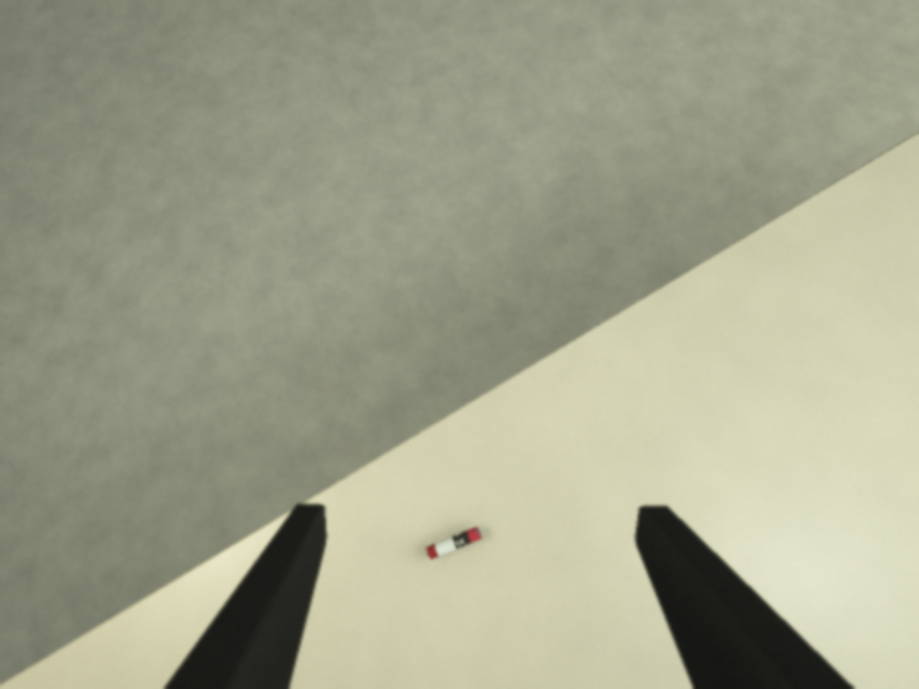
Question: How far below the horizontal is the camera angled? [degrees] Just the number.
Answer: 73

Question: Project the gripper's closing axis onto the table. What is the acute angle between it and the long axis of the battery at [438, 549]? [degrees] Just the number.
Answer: 22

